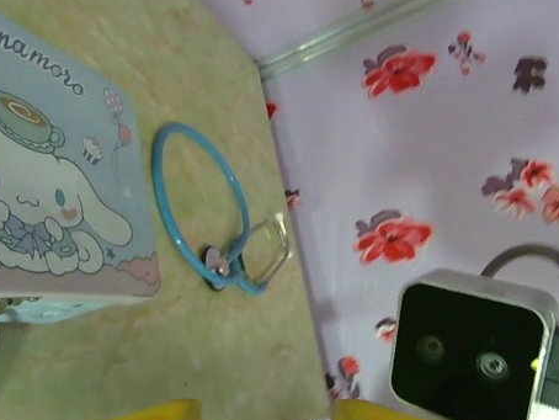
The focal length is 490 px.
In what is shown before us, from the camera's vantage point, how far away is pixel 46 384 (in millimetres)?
260

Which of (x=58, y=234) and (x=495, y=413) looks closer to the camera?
(x=495, y=413)

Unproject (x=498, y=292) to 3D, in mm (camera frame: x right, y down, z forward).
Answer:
(64, 24, 143)

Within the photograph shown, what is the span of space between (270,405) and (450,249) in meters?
0.38

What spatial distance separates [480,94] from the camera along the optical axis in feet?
2.48

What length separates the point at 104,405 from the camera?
0.29 metres

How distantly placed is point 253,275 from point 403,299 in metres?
0.42

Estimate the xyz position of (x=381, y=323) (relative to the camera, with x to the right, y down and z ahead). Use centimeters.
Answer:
(15.5, 17.4, 73.9)

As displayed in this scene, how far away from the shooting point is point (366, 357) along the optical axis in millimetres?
735

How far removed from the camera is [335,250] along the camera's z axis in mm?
791

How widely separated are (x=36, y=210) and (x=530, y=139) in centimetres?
70.1

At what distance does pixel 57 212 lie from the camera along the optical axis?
0.694 ft

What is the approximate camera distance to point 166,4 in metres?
0.58

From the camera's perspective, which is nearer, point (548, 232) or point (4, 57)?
point (4, 57)

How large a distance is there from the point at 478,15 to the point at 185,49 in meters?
0.48

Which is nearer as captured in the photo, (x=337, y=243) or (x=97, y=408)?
(x=97, y=408)

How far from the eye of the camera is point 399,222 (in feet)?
2.50
